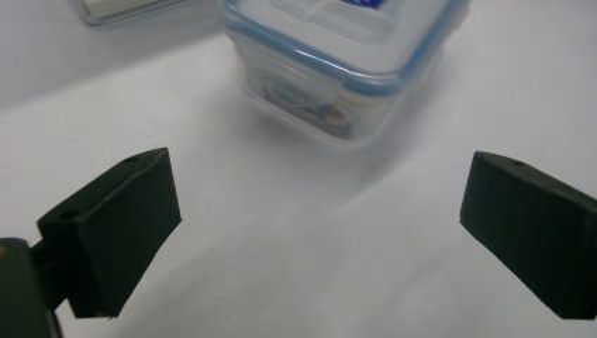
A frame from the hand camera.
What's the range from the camera to the spot at (200,252)? (Unit: mm)
125
The spot at (463,264) to the box at (338,72), how far? (Unit: mm)
97
Between the spot at (90,92) and the spot at (195,221), what's the distance? (Unit: mm)
98
Is the box at (338,72) more than 200 mm from where the picture was taken?
Nope.
I'm trying to figure out if the spot at (463,264) or the spot at (90,92) is closer to the camera. Which?
spot at (463,264)
Could you work out the distance between the spot at (200,252) and the spot at (513,144)? (Unit: mm)
172
